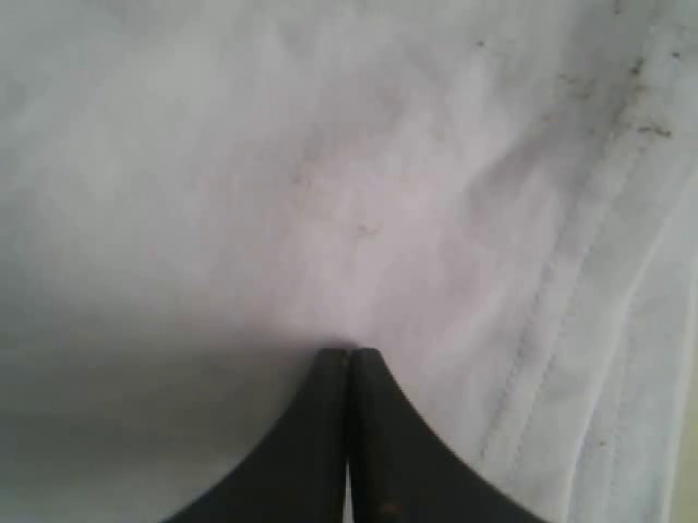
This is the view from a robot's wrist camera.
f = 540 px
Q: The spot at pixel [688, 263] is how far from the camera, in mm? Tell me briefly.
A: 128 mm or so.
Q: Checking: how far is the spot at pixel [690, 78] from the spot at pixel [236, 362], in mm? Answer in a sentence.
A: I'd say 120 mm.
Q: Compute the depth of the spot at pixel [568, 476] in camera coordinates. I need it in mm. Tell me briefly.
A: Roughly 128 mm.
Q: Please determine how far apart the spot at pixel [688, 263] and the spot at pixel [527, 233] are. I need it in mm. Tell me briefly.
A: ~39 mm
